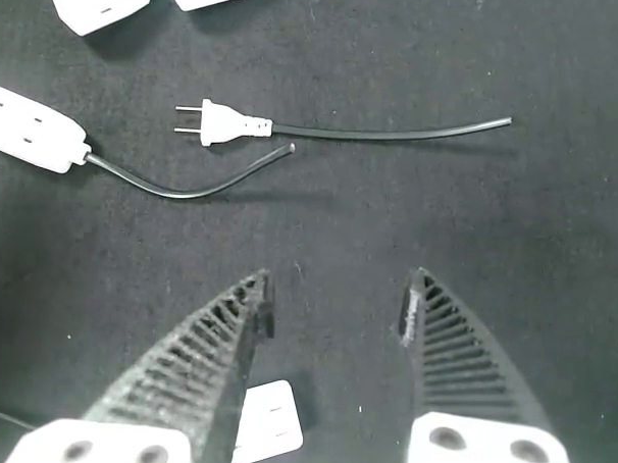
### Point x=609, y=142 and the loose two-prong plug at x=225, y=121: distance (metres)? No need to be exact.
0.22 m

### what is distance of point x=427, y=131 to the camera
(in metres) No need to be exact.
0.26 m

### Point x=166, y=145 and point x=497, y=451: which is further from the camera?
point x=166, y=145

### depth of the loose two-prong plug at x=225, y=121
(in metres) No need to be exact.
0.25 m

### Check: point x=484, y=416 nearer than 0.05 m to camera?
no

